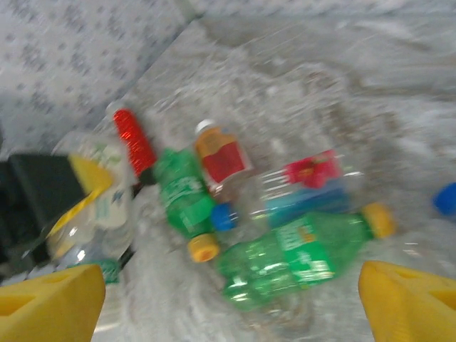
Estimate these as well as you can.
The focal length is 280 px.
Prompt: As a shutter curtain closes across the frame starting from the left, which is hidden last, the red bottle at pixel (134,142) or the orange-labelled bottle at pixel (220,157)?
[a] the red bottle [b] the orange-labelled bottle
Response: [b]

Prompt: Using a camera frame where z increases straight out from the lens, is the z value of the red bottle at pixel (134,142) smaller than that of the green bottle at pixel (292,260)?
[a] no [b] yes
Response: [a]

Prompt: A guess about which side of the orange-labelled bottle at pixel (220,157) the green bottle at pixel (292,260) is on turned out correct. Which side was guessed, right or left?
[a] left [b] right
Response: [b]

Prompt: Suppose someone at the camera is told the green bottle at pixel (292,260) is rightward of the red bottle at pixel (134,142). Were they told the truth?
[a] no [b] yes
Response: [b]

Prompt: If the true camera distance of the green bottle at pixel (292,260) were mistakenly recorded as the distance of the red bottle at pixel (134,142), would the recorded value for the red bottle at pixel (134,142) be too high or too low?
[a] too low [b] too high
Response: [a]

